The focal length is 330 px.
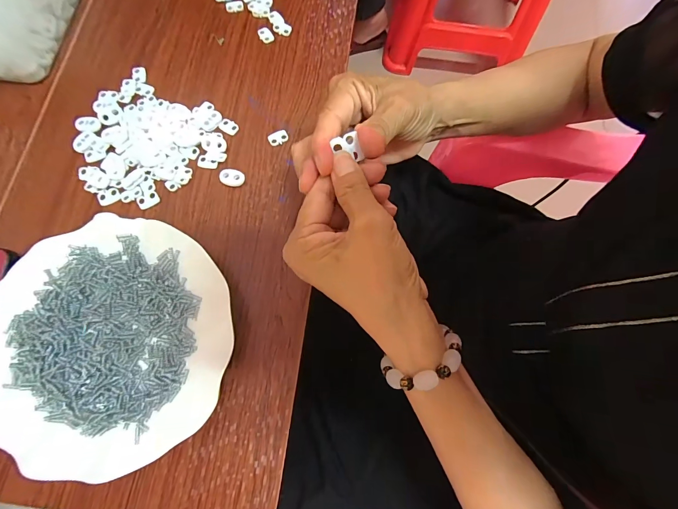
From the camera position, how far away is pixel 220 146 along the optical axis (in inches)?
12.33

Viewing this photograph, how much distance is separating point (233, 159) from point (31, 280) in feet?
0.621

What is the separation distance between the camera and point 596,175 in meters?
0.387

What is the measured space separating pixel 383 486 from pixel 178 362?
0.253 metres

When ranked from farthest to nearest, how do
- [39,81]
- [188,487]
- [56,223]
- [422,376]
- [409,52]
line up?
[409,52] > [39,81] > [56,223] > [188,487] > [422,376]

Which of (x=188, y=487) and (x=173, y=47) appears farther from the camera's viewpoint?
(x=173, y=47)

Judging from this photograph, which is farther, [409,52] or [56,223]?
[409,52]

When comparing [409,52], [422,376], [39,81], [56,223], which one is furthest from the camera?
[409,52]

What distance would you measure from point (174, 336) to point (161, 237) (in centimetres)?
8.1

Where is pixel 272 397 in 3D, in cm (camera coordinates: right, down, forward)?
(-5.3, 11.4, 26.3)

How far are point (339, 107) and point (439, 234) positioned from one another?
23.8 centimetres

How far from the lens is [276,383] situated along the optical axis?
0.266 meters

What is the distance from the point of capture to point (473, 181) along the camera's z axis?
43.1cm

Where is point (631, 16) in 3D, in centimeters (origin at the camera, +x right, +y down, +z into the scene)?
(168.7, -137.1, 190.4)

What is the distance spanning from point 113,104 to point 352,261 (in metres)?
0.305

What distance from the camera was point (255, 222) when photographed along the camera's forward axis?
0.993 feet

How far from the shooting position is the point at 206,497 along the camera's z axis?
0.798ft

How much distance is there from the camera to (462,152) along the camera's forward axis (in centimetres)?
37.8

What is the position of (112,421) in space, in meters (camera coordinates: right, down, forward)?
(-0.165, 0.122, 0.241)

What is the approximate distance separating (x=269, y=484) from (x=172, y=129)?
314mm

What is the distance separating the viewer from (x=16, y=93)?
328mm

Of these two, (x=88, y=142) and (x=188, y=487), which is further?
(x=88, y=142)

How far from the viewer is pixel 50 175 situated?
31.0 cm
